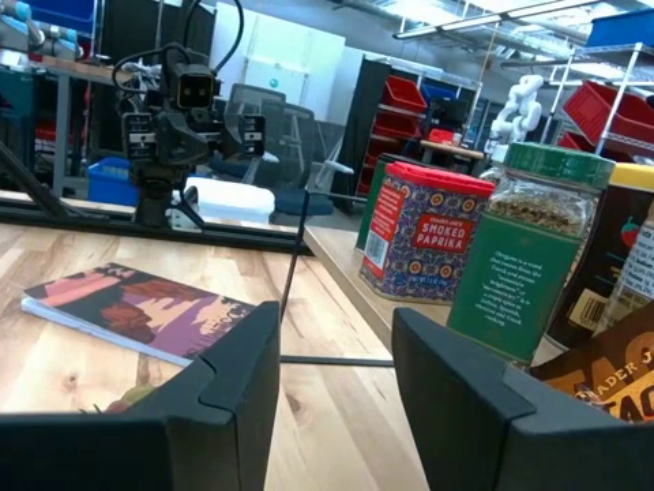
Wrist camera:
TCP delta to the taco seasoning packet @ [647, 370]:
right by 133mm, down by 54mm and forward by 54mm
the green-lidded jar @ [533, 227] along-axis distance ahead of gripper:
89mm
the green-lidded jar @ [533, 227] left or right of hand:
right
